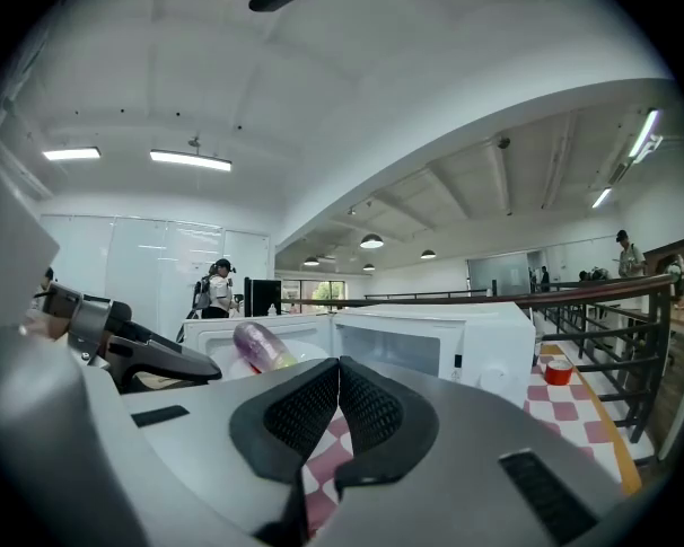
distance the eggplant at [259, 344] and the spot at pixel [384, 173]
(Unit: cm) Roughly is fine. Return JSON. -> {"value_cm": 173}
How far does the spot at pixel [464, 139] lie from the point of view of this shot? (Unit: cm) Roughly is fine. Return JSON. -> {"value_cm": 94}
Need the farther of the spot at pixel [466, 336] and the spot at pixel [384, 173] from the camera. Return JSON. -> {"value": "spot at pixel [384, 173]"}
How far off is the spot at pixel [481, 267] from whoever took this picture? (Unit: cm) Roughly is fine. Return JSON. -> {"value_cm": 466}
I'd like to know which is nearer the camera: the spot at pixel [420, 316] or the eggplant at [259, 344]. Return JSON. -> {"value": "eggplant at [259, 344]"}
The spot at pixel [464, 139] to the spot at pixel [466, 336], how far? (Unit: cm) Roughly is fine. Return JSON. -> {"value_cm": 155}
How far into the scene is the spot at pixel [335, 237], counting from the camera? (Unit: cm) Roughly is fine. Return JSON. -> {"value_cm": 587}
